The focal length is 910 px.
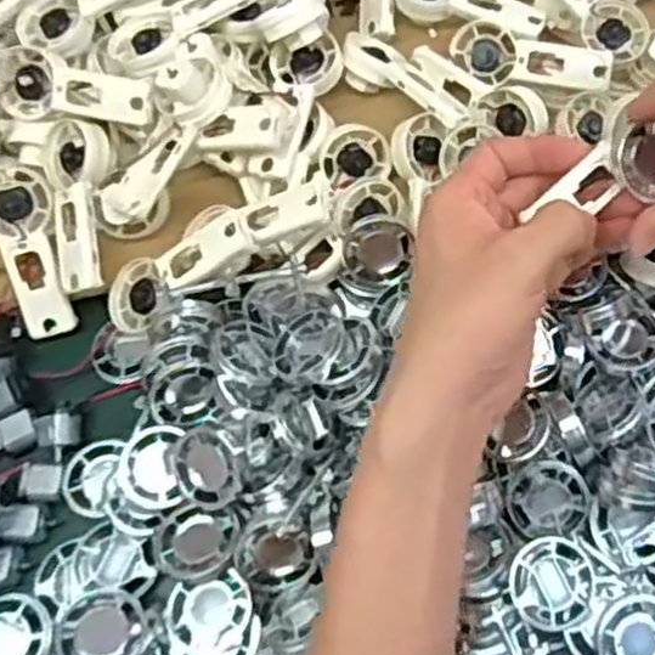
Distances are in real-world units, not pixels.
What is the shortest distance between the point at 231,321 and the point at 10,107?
0.579 feet

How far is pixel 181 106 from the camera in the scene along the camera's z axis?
498 mm

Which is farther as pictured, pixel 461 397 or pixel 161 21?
pixel 161 21

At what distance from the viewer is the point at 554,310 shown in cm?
46.6

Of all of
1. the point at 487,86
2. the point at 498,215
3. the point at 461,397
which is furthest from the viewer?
the point at 487,86

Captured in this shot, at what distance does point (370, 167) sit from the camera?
51.2 centimetres

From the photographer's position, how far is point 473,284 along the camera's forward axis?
1.237 ft

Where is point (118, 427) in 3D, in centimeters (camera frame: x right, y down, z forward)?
(-10.9, 5.1, 54.0)

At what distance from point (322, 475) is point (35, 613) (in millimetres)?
147

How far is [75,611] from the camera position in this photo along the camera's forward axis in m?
0.483

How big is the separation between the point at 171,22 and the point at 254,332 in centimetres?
18.2

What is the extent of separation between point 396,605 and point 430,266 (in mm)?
138

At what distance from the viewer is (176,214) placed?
54.1cm

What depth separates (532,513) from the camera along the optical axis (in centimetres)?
45.4

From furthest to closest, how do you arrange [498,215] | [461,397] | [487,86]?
[487,86], [498,215], [461,397]

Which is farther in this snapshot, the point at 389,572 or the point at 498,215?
the point at 498,215

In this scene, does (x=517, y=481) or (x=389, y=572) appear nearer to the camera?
(x=389, y=572)

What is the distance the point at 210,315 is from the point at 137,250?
72mm

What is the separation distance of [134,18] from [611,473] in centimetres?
36.3

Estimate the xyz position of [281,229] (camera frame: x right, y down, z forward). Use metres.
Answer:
(-0.022, -0.053, 0.485)

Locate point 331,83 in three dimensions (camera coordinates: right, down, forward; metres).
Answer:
(0.003, -0.141, 0.515)

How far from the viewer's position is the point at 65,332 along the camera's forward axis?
1.780 ft

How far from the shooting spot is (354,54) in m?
0.513
